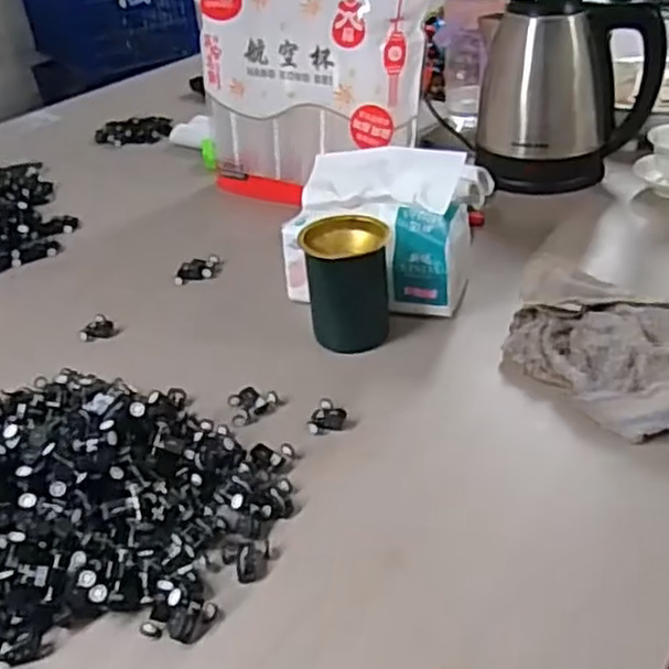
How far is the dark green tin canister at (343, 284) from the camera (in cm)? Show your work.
Edge pixels: (342, 214), (344, 354)
True span ≈ 12.4 cm
Span in the image = √((344 - 342)² + (354 - 214)²) = 140 px
Focal length ≈ 780 px
Depth = focal length · true span / span in the image = 780 · 12.4 / 140 = 69.1 cm
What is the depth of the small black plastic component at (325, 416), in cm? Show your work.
Edge pixels: (308, 420), (348, 419)
True span ≈ 3.1 cm
Span in the image = √((348 - 308)² + (420 - 419)²) = 40 px
Depth = focal length · true span / span in the image = 780 · 3.1 / 40 = 60.5 cm
